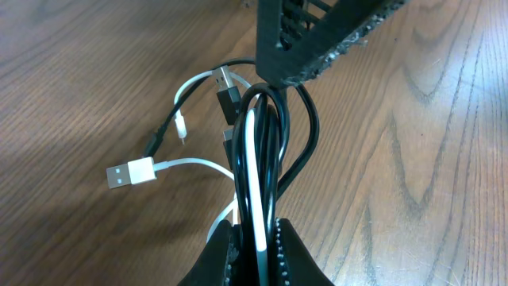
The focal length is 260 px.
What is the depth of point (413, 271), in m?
0.221
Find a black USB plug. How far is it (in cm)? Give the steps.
Position in the image: (228, 94)
Edges: (219, 98), (238, 91)
Size in pixels = sqrt((238 - 219)**2 + (98 - 91)**2) = 20 px
Real size ~ 1.2 cm
Distance from the camera = focal length * real size / size in pixels = 260 * 1.2 / 20 = 15.6 cm
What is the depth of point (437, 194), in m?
0.255
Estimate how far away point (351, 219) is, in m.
0.236
